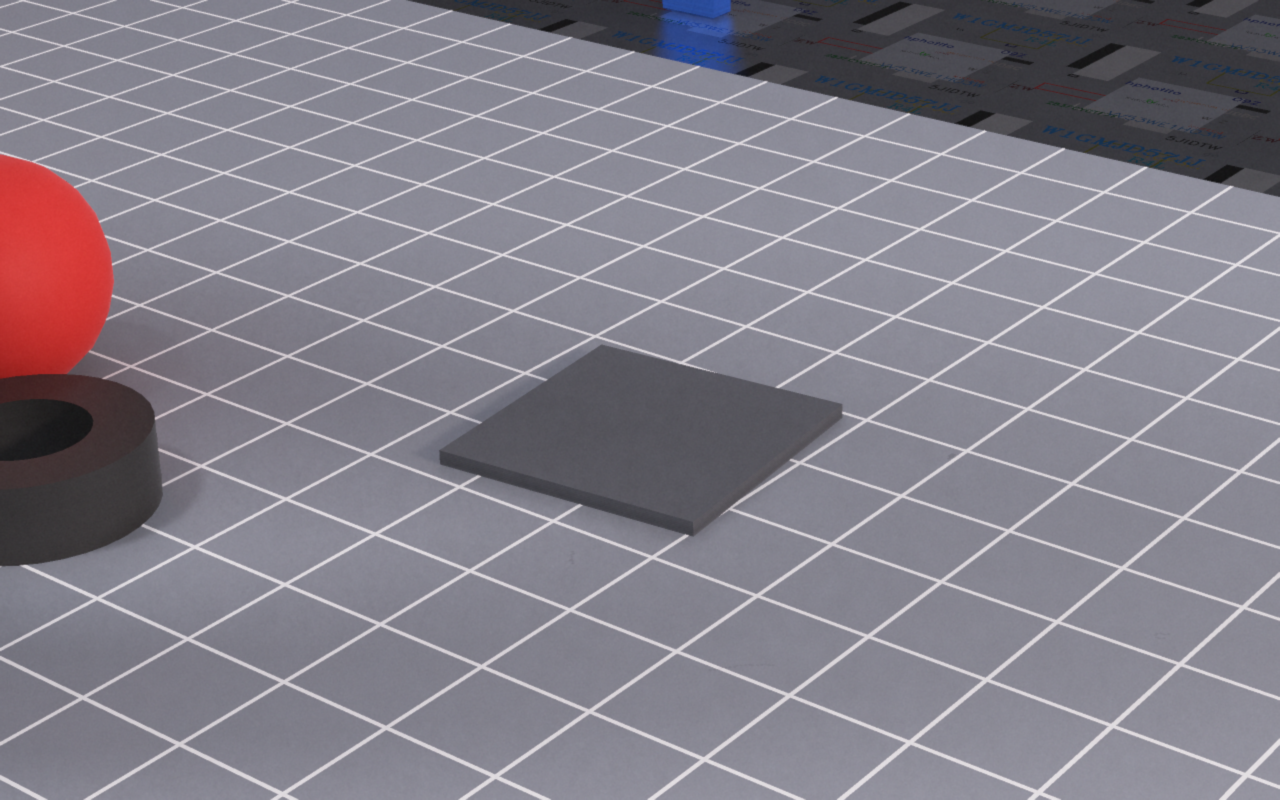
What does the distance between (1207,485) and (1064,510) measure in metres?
0.036

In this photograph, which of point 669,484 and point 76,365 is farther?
point 76,365

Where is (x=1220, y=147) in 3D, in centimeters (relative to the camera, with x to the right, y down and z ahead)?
(65.6, -28.5, 286.6)

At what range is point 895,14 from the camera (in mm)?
3344

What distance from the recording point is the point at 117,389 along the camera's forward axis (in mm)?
596

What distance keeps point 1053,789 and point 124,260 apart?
34.9cm

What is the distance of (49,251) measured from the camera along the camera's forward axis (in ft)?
1.998

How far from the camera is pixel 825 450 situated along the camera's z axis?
60.3 centimetres

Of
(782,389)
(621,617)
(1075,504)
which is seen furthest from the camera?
(782,389)

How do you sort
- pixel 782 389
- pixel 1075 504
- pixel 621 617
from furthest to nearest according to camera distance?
pixel 782 389 → pixel 1075 504 → pixel 621 617

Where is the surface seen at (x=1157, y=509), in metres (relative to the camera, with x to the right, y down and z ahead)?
(0.117, 0.025, 0.574)

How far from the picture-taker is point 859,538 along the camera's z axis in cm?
56.4

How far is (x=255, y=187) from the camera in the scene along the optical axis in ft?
2.525

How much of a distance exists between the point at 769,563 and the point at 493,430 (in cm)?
8.7

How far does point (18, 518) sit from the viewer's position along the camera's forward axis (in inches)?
21.83

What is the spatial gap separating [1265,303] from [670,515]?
0.660 ft

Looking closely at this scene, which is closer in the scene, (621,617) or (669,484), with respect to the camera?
(621,617)

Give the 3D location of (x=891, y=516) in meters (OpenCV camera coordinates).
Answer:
(0.057, 0.026, 0.573)

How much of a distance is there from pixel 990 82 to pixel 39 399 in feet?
8.485

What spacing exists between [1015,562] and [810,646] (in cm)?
5.8

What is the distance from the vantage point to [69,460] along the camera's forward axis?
0.563 metres

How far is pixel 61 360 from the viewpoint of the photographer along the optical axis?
0.622 meters
